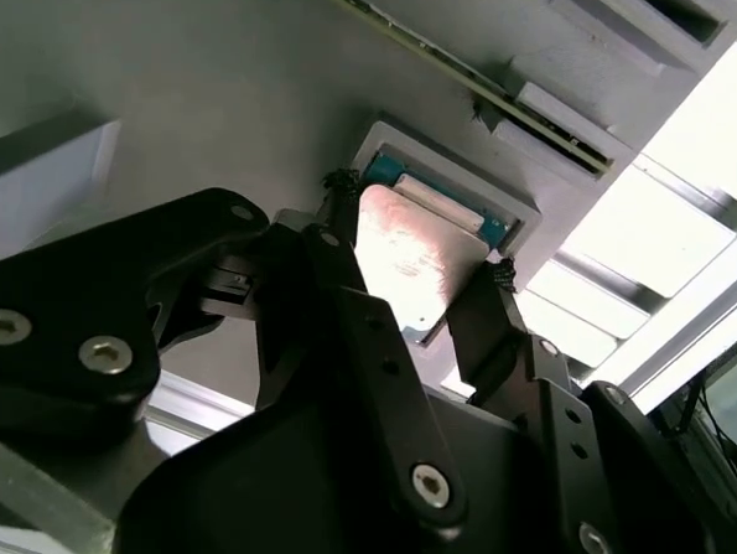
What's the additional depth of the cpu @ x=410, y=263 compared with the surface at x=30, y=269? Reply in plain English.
About 8 centimetres further away.
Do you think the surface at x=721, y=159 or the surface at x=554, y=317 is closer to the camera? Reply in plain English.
Should be the surface at x=721, y=159.
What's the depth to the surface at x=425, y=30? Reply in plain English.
I'd estimate 13 centimetres.
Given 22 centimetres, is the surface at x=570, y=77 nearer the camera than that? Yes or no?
Yes.
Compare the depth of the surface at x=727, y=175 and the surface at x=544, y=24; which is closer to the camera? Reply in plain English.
The surface at x=544, y=24 is nearer.
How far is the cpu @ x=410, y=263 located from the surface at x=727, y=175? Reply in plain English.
Looks like 11 centimetres.
